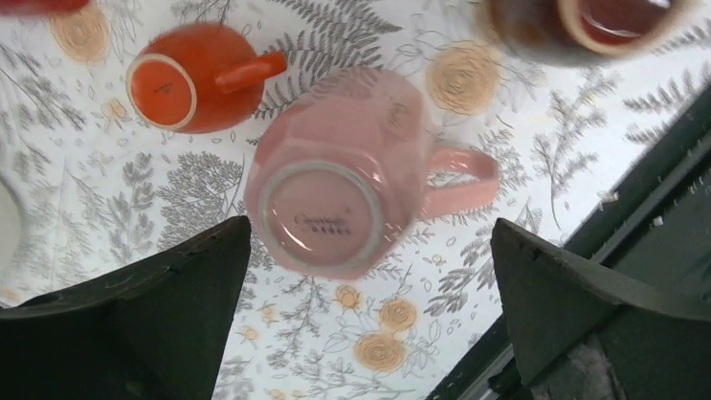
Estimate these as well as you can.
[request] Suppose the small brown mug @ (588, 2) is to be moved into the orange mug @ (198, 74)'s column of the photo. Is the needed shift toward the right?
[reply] no
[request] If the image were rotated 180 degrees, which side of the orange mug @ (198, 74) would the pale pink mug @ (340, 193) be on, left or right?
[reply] left
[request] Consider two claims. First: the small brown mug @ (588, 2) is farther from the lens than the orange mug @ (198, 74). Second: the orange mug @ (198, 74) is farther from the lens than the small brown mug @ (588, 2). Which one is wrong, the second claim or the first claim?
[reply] the first claim
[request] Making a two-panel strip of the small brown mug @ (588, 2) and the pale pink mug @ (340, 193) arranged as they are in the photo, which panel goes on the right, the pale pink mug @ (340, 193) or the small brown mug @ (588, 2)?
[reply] the small brown mug
